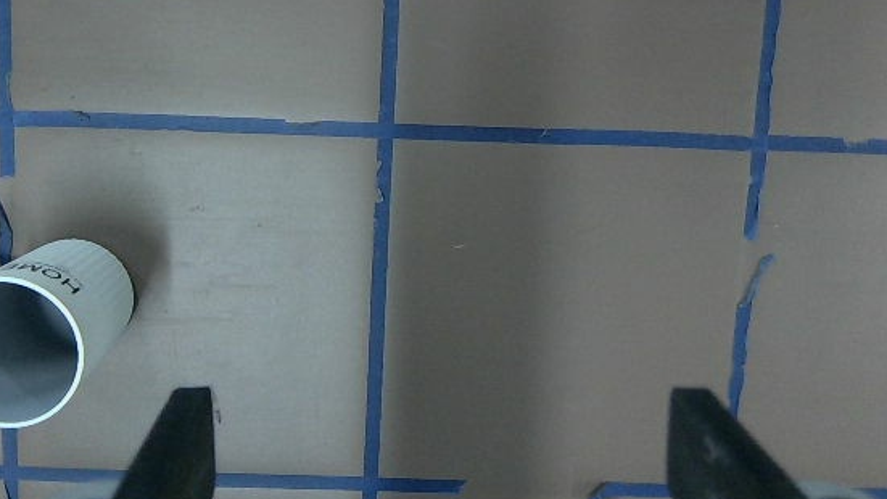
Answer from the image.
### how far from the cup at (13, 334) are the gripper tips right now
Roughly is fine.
I'd put it at 39 cm.

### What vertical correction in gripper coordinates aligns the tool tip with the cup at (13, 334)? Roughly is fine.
The gripper should go 10 cm down.

